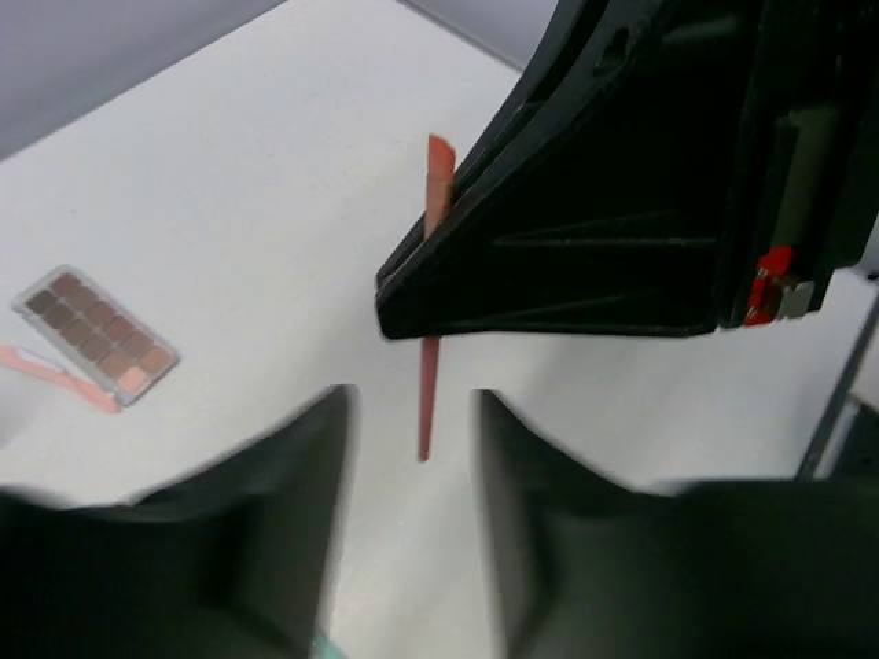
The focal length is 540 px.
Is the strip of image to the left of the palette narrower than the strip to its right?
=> Yes.
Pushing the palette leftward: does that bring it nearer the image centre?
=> No.
